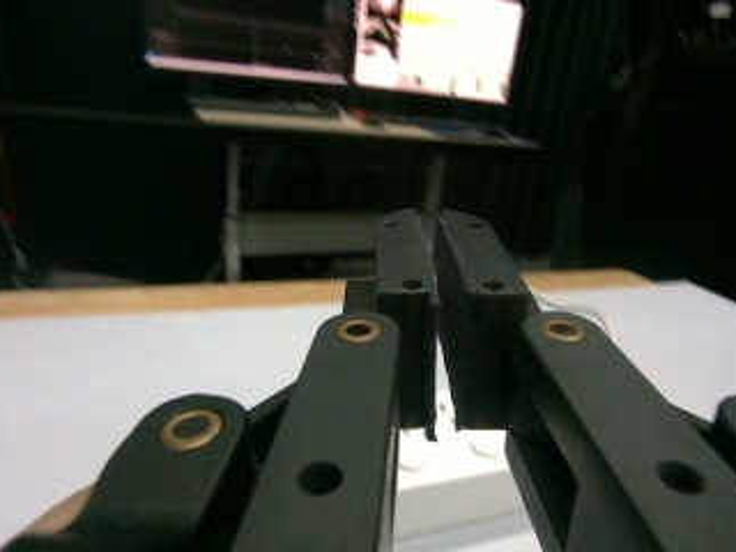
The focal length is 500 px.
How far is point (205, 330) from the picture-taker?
402 millimetres

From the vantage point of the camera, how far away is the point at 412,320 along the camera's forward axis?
86 mm

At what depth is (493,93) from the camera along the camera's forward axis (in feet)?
6.234

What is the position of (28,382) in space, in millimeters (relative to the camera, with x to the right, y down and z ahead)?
(-210, 66, 317)

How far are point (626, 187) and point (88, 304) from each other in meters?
1.451

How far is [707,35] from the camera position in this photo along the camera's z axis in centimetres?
131.9

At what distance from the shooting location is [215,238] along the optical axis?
6.562 ft

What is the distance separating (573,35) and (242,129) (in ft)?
7.163

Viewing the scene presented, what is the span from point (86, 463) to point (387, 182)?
7.311 ft

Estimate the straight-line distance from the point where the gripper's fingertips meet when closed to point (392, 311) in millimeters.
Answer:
28

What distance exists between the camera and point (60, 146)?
1.777m

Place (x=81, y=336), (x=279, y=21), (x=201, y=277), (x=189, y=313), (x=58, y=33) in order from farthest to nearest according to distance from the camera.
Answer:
1. (x=201, y=277)
2. (x=58, y=33)
3. (x=279, y=21)
4. (x=189, y=313)
5. (x=81, y=336)

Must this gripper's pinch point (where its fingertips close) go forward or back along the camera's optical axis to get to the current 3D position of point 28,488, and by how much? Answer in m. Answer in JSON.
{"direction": "forward", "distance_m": 0.130}

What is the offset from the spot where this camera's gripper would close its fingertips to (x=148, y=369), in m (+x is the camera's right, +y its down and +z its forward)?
(-0.165, 0.057, 0.234)

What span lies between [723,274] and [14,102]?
2.282 metres

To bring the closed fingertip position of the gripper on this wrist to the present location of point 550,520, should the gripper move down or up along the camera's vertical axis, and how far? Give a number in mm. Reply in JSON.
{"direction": "down", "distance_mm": 27}

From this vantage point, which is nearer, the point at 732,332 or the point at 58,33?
the point at 732,332

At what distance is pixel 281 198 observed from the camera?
228.4cm

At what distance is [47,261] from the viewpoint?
1893mm

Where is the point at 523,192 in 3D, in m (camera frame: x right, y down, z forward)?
(0.855, -0.461, 2.695)

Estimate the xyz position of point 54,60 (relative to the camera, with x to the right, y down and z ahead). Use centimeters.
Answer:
(-105.6, -72.6, 171.5)

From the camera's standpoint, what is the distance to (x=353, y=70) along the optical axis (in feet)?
5.601

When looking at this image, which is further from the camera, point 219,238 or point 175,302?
point 219,238

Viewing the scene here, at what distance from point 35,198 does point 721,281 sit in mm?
2205

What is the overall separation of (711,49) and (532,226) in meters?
1.543

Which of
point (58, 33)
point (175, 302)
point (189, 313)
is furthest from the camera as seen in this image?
point (58, 33)

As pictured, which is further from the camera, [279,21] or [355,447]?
[279,21]
